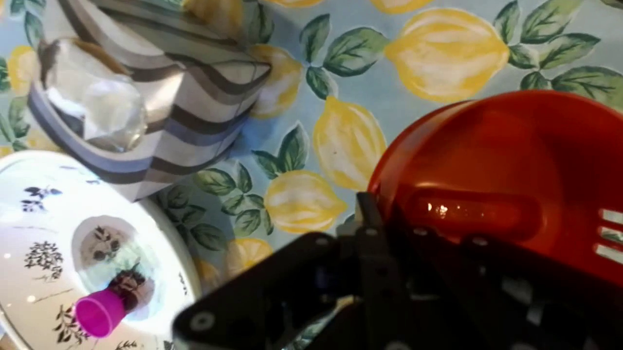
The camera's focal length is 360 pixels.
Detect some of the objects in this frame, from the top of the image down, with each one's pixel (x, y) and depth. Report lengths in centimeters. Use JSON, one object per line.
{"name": "striped paper bag", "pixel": [198, 89], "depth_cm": 24.1}
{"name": "white floral plate", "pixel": [65, 234], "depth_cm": 46.8}
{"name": "pink plastic cup", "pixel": [98, 313], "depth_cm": 44.6}

